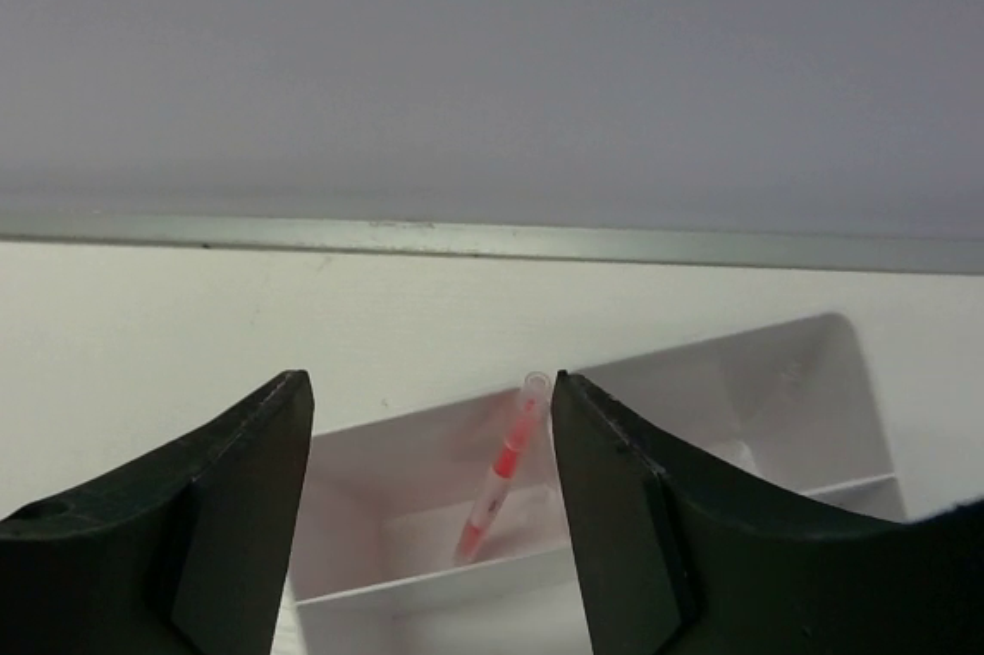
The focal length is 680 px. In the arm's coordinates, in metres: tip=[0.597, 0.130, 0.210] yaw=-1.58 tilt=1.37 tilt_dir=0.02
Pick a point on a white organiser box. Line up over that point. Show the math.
White organiser box: at (408, 630)
Spot straight below the gripper: (489, 498)
Offset right in the picture ~ -0.045 m
Offset up in the picture ~ -0.038 m
Picture right, in the arm's axes = (cos(yaw), sin(yaw)) = (cos(-1.58), sin(-1.58)) = (-0.009, -1.000)
Picture up, in the arm's axes = (-sin(yaw), cos(yaw)) = (1.000, -0.009)
Move = offset right * picture right + offset up * picture up = -0.045 * (-0.009, -1.000) + (-0.038) * (1.000, -0.009) = (-0.038, 0.045) m
Goal = tip + move = (0.597, 0.130) + (-0.038, 0.045) = (0.559, 0.175) m
Length of the move = sqrt((-0.038)**2 + 0.045**2) = 0.059 m
Lined up already (within 0.02 m)? 0.059 >= 0.02, so no
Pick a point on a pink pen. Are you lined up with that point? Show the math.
Pink pen: at (530, 408)
Spot straight below the gripper: (489, 498)
Offset right in the picture ~ 0.019 m
Offset up in the picture ~ 0.019 m
Picture right, in the arm's axes = (cos(yaw), sin(yaw)) = (cos(-1.58), sin(-1.58)) = (-0.009, -1.000)
Picture up, in the arm's axes = (-sin(yaw), cos(yaw)) = (1.000, -0.009)
Move = offset right * picture right + offset up * picture up = 0.019 * (-0.009, -1.000) + 0.019 * (1.000, -0.009) = (0.019, -0.019) m
Goal = tip + move = (0.597, 0.130) + (0.019, -0.019) = (0.616, 0.111) m
Length of the move = sqrt(0.019**2 + (-0.019)**2) = 0.027 m
Lined up (within 0.02 m)? 0.027 >= 0.02, so no
